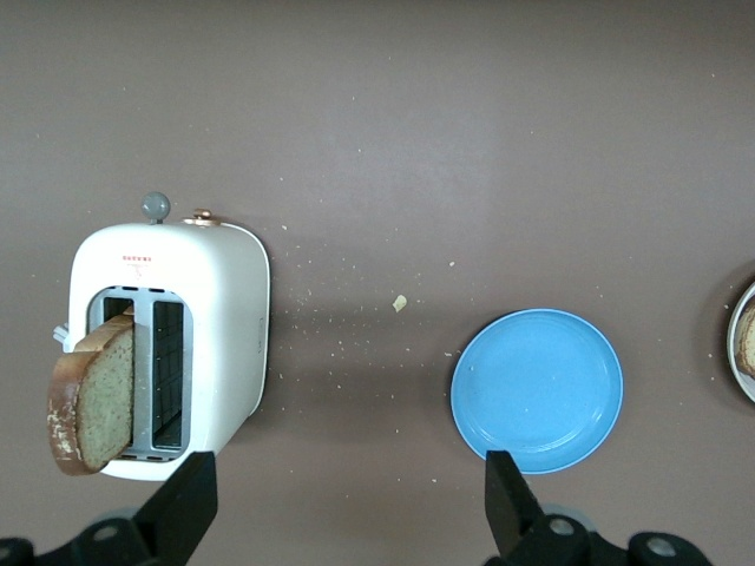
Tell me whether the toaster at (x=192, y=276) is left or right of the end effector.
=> left
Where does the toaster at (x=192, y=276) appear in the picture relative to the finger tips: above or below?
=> above
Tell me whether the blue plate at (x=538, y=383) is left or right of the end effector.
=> right
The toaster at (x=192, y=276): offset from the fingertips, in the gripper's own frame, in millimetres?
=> left by 142 millimetres, up by 53 millimetres, forward by 209 millimetres
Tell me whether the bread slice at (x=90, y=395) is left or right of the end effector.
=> left
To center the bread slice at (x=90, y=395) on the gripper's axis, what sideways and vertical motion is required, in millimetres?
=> left by 198 millimetres, down by 29 millimetres
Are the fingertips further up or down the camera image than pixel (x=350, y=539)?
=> up
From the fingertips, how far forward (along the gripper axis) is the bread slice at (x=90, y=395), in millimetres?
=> 157 millimetres
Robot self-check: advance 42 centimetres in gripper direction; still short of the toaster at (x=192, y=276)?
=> no
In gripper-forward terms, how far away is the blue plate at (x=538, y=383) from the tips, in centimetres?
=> 36.8 centimetres
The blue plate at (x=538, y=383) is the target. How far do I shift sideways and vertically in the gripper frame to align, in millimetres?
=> right by 195 millimetres, down by 83 millimetres
